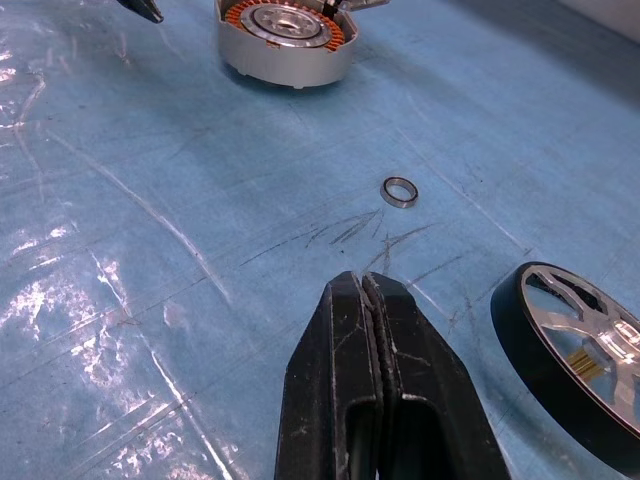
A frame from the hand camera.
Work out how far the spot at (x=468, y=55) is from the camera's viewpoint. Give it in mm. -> About 355 mm from the camera.
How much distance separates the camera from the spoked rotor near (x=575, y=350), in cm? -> Around 16.0 cm.
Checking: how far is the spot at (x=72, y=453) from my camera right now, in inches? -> 4.5 in, roughly.
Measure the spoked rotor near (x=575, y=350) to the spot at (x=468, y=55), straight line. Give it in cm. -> Close to 29.1 cm.
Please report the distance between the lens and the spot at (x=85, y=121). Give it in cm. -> That's 20.4 cm.
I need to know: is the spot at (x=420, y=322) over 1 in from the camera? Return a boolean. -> True
